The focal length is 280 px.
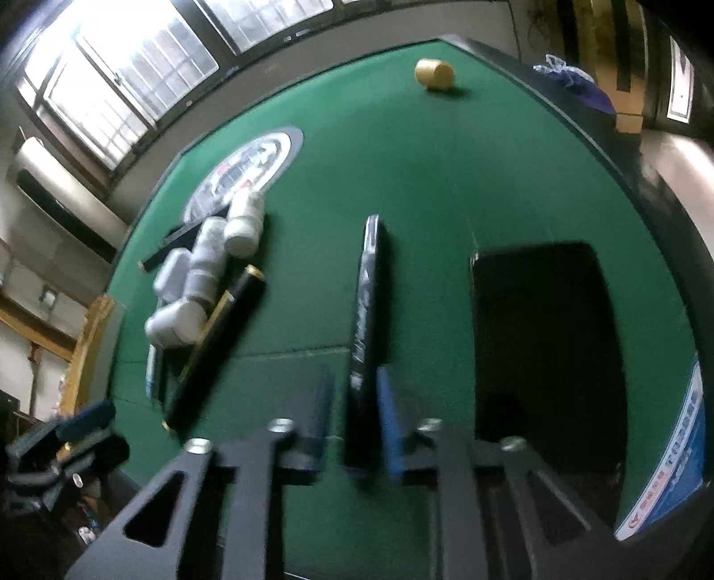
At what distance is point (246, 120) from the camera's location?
504 millimetres

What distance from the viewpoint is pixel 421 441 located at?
7.6 centimetres

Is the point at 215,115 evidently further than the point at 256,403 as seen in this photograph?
Yes

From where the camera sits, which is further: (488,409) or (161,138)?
(161,138)

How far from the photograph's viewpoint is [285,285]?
192mm

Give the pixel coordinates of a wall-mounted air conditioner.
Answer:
(62, 200)

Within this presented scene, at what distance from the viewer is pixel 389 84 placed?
0.31m

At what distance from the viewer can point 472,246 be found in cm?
14.9

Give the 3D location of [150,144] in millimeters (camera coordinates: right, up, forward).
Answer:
(-1241, 944, 1106)

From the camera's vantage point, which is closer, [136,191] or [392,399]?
[392,399]

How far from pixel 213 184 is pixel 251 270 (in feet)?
0.87

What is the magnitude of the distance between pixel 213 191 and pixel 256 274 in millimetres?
244

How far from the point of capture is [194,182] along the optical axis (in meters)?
0.42

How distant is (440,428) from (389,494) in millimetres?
60

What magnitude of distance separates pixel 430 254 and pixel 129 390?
1.106 ft

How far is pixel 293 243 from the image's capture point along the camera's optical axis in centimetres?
20.9

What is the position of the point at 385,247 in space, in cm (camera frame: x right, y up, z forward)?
(1.9, 3.4, 17.3)

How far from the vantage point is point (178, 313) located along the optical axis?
17.6 cm
